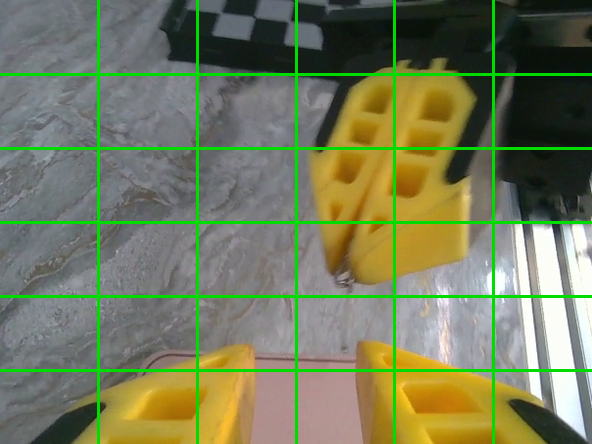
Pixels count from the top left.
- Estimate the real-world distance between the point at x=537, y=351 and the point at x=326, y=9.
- 41.4 cm
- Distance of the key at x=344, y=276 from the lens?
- 12.3 cm
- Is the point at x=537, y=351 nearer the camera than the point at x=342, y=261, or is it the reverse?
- The point at x=342, y=261
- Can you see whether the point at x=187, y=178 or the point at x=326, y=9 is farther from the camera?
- The point at x=326, y=9
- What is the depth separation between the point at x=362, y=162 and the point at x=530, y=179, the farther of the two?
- 2.9 cm
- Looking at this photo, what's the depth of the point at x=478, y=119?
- 10.1 cm
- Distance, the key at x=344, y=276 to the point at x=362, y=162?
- 3.6 cm
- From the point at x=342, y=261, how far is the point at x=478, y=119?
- 5.4 cm
